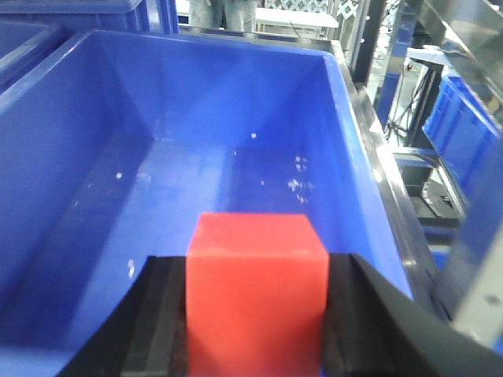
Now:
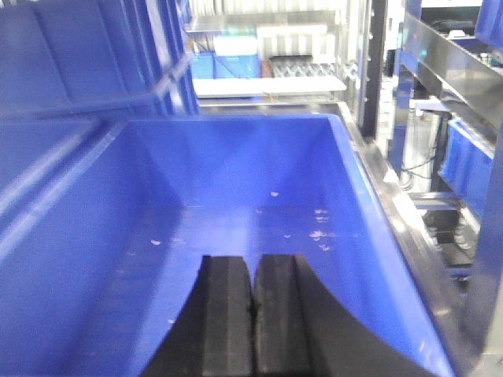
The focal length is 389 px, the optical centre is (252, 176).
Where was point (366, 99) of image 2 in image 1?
[362, 40]
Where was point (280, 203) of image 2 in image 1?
[259, 145]
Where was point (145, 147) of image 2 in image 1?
[112, 65]
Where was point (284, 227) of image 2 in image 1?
[260, 171]
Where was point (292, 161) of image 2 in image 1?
[277, 101]
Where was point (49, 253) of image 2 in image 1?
out of view
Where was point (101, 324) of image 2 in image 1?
[51, 259]
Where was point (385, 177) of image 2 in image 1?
[371, 127]
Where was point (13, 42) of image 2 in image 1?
out of view
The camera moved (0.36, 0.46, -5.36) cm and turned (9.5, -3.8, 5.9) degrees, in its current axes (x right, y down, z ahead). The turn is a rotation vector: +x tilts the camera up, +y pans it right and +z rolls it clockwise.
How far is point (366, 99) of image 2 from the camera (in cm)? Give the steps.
Match in image 1: (362, 40)
Lens distortion: small
Corrected for the turn = (362, 40) rotated by (-9.5, 3.8, -5.9) degrees = (374, 96)
Shift in x = 374 - 366 = 8 px, too small to triangulate
Depth ≈ 94.7 cm
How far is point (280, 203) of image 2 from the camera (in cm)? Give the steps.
Match in image 1: (259, 145)
Lens distortion: small
Corrected for the turn = (259, 145) rotated by (-9.5, 3.8, -5.9) degrees = (285, 208)
Shift in x = 285 - 280 = 5 px, too small to triangulate
Depth ≈ 68.6 cm
